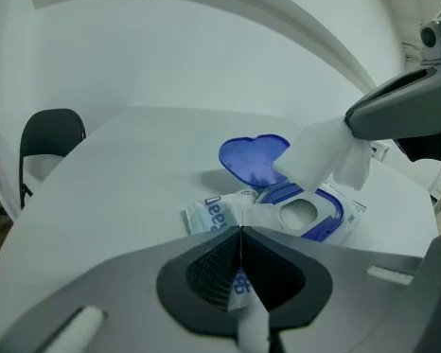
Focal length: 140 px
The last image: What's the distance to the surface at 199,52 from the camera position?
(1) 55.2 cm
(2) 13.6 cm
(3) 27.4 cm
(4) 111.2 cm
1
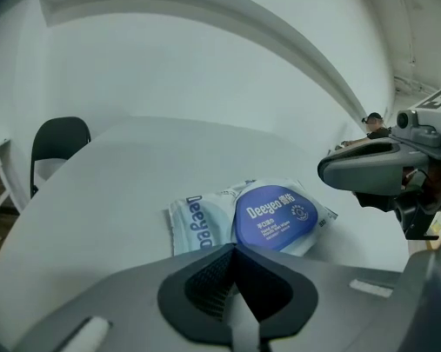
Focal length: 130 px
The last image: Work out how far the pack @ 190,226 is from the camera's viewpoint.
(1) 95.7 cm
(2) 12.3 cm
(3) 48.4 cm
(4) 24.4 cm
2
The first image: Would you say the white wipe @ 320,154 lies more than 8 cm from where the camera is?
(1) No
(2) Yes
2
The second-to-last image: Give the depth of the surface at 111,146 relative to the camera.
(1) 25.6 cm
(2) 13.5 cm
1
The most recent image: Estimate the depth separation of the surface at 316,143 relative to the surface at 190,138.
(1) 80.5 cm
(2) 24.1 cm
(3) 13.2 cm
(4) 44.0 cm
1
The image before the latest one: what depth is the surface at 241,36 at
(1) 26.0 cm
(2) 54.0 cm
2
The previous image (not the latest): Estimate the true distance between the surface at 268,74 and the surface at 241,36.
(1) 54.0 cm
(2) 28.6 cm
2
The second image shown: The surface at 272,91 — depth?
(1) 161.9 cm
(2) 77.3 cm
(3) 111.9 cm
2
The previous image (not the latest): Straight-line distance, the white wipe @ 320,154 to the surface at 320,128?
2.4 cm
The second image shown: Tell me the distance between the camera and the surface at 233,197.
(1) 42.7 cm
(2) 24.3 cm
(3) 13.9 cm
3
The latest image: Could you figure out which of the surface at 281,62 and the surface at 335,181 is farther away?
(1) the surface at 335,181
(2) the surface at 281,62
2
